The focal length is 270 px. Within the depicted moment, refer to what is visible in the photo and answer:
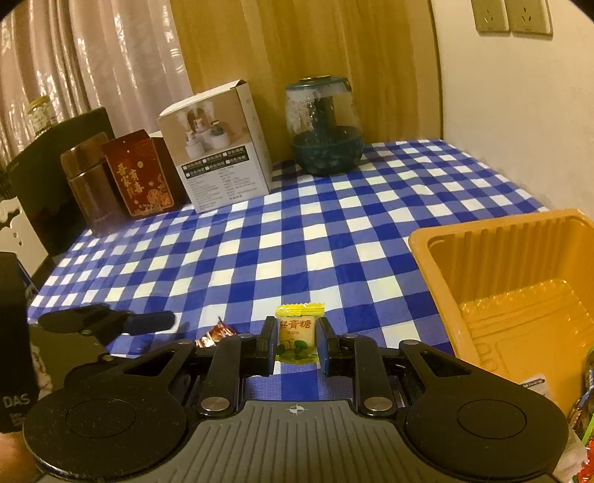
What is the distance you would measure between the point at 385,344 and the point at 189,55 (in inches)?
21.82

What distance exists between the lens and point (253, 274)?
296 millimetres

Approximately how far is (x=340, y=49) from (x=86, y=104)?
1401 millimetres

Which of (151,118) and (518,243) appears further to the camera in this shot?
(151,118)

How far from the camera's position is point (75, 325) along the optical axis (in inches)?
6.10

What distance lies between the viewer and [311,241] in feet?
1.05

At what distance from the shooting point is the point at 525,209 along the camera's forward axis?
28.2cm

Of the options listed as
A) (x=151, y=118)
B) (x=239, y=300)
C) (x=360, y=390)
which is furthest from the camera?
(x=151, y=118)

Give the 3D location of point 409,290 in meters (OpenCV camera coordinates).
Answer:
(0.102, 0.030, 0.235)

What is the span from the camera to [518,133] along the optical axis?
0.30m

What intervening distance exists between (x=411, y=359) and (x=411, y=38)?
59.9 centimetres

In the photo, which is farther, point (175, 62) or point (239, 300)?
point (175, 62)

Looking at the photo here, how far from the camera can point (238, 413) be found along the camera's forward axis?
5.4cm

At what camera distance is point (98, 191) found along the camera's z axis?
0.42 metres

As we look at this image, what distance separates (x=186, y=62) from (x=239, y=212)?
1.060 ft

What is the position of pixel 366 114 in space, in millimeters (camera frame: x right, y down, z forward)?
(143, -289, 499)

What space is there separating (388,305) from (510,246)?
0.12 metres

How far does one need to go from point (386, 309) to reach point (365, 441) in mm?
189

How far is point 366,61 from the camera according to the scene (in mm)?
429

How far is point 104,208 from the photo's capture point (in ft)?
1.45

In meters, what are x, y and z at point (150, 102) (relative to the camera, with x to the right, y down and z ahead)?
(-0.737, -0.782, 1.106)

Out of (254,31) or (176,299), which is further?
(254,31)

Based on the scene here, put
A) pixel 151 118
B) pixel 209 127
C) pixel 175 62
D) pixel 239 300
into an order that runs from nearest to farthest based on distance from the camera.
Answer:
pixel 239 300 < pixel 209 127 < pixel 175 62 < pixel 151 118
